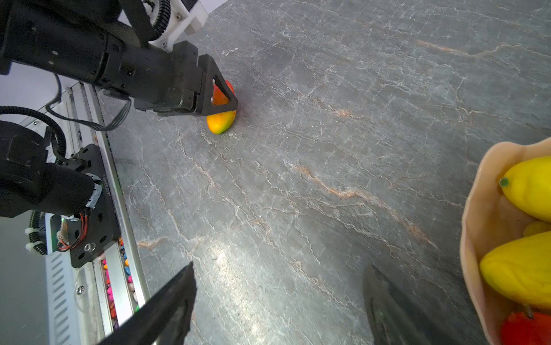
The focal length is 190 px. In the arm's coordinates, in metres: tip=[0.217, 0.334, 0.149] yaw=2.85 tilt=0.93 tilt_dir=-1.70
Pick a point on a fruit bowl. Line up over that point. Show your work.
Fruit bowl: pixel (494, 222)
Where the gripper would land: (302, 269)
Gap right in the image: about 0.179 m
Gap up in the image: about 0.035 m
Image right, in the arm's axes = (cos(yaw), sin(yaw)) = (cos(2.85), sin(2.85)) = (-0.958, 0.287)
Image up, in the arm's axes = (-sin(yaw), cos(yaw)) = (-0.287, -0.958)
Move = gap right * image right + gap up * image up = 0.179 * (-0.958, 0.287) + 0.035 * (-0.287, -0.958) = (-0.182, 0.018) m
Target = tip + move = (0.217, 0.334) + (-0.182, 0.018) = (0.035, 0.352) m
Length of the move = sqrt((-0.182)^2 + 0.018^2) = 0.183 m
Lined up already (within 0.02 m)? 0.183 >= 0.02, so no
